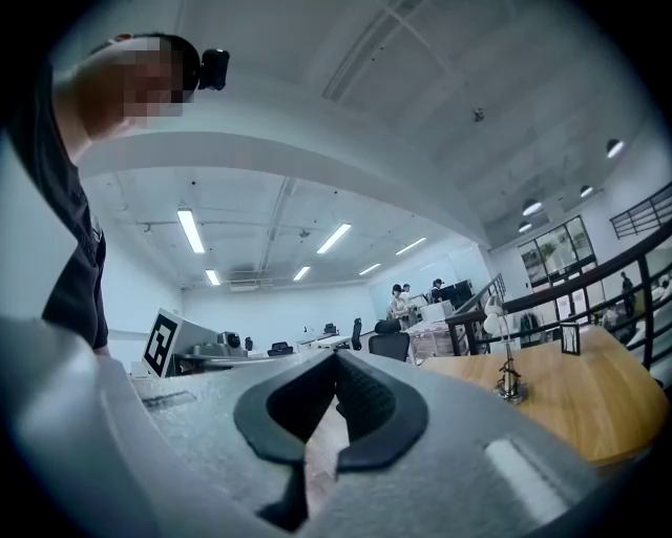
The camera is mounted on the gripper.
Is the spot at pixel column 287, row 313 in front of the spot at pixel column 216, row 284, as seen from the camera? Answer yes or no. no
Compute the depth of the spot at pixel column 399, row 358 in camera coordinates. approximately 1.31m
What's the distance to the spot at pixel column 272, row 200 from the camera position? approximately 2.58m
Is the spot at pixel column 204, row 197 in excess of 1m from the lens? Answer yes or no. yes
